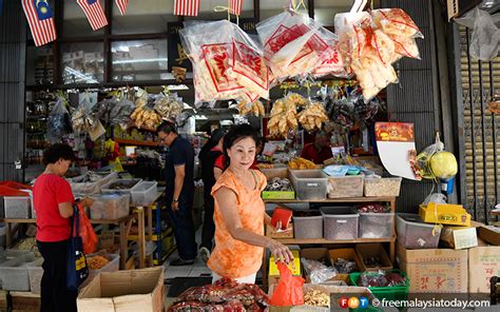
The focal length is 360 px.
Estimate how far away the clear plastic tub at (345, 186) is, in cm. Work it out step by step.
Edge pixels: (327, 187), (364, 186)
Actual span ≈ 37.3 cm
Apparent span = √((364 - 327)² + (187 - 186)²) = 37 px
Distance from the camera = focal length × actual span / apparent span = 360 × 37.3 / 37 = 362.9 cm
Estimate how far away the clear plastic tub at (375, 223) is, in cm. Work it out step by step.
Edge pixels: (358, 225), (392, 225)
Actual span ≈ 34.2 cm
Apparent span = 392 - 358 = 34 px
Distance from the camera = focal length × actual span / apparent span = 360 × 34.2 / 34 = 362.1 cm
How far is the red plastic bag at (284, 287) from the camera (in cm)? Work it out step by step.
Edge pixels: (283, 262), (283, 306)
Actual span ≈ 18.6 cm
Apparent span = 306 - 262 = 44 px
Distance from the camera = focal length × actual span / apparent span = 360 × 18.6 / 44 = 152.2 cm
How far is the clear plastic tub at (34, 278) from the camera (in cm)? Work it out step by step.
Edge pixels: (35, 259), (37, 294)
Actual span ≈ 34.3 cm
Apparent span = √((37 - 35)² + (294 - 259)²) = 35 px
Distance from the camera = focal length × actual span / apparent span = 360 × 34.3 / 35 = 352.8 cm
